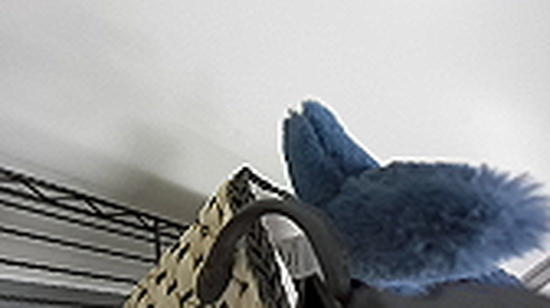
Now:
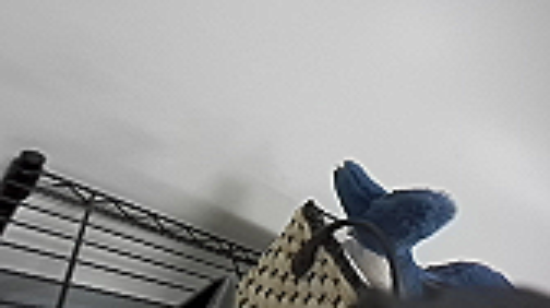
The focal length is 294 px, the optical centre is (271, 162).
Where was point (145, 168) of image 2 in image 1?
[6, 105]
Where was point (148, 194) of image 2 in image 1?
[21, 145]
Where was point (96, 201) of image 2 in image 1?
out of view
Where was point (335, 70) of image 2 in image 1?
out of view
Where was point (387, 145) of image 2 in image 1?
[374, 97]
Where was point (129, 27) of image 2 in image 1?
out of view
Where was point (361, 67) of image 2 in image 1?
out of view
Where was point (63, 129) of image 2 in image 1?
out of view
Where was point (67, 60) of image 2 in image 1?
out of view
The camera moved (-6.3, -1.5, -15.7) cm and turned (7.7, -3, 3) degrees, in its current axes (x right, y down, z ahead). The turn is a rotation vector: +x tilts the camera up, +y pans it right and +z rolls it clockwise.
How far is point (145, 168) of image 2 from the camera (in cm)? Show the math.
In image 1: (6, 105)
Lens distortion: small
Without the rotation = (6, 105) rotated by (-7.7, 3, -3) degrees = (34, 159)
Parallax in x = 34 - 145 = -111 px
Pixels from centre = 34 - 271 = -237 px
Depth = (focal length · move right - pixels from centre · move ahead) / parallax = (294 · (-6.3) - (-237) · (-15.7)) / (-111) = (-1852.2 - 3720.9) / (-111) = -5573.1 / (-111) = 50.2 cm
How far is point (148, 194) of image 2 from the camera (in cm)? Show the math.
In image 1: (21, 145)
Lens distortion: small
Without the rotation = (21, 145) rotated by (-7.7, 3, -3) degrees = (46, 197)
Parallax in x = 46 - 148 = -102 px
Pixels from centre = 46 - 271 = -225 px
Depth = (focal length · move right - pixels from centre · move ahead) / parallax = (294 · (-6.3) - (-225) · (-15.7)) / (-102) = (-1852.2 - 3532.5) / (-102) = -5384.7 / (-102) = 52.8 cm
